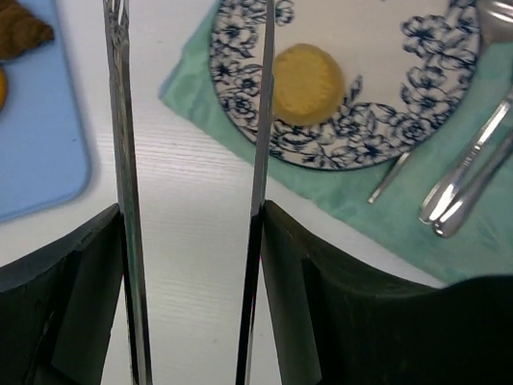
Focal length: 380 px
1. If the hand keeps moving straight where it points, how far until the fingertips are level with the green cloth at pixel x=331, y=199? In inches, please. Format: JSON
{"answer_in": 4.0}
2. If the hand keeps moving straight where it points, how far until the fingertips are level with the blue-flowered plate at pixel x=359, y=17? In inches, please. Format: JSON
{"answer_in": 8.7}
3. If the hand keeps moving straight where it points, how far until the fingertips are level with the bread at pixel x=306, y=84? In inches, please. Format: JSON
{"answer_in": 6.0}
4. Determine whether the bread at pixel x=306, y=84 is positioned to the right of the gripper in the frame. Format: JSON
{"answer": true}
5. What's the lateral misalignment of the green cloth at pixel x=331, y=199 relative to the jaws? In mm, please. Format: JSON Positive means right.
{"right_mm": 113}
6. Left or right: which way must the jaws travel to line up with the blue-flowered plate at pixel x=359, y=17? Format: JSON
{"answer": "right"}
